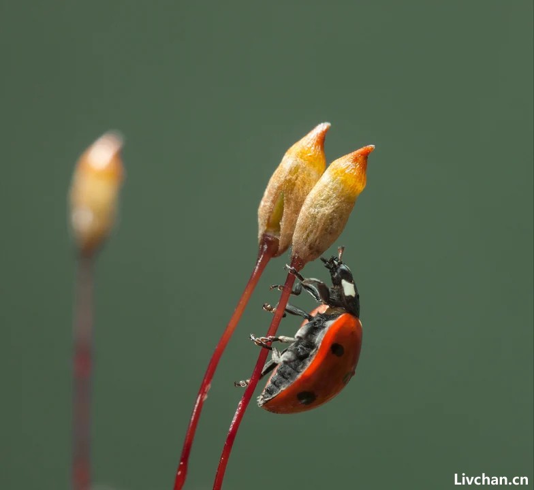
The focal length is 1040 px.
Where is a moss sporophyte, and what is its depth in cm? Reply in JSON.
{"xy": [277, 239], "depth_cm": 4.6}
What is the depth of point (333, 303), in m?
0.057
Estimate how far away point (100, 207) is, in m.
0.034
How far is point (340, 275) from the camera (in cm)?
5.6
